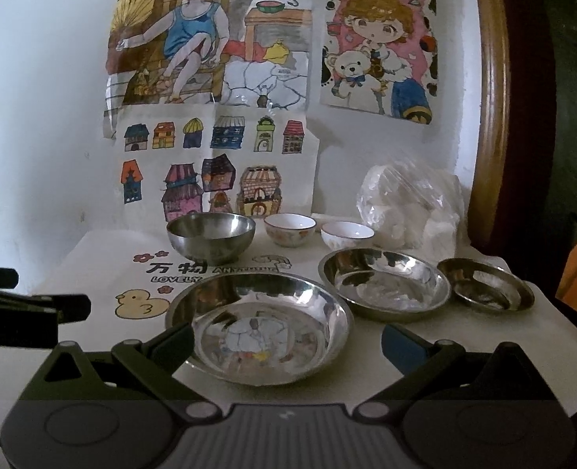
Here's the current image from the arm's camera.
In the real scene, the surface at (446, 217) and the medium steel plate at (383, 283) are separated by 16.7 centimeters, point to point.
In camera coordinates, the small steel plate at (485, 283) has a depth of 36.7 centimeters.
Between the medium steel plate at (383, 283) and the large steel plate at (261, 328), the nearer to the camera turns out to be the large steel plate.
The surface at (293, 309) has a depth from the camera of 28.7 centimeters.
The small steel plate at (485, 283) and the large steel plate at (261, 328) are 34.1 centimeters apart.
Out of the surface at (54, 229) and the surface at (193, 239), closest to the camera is the surface at (193, 239).
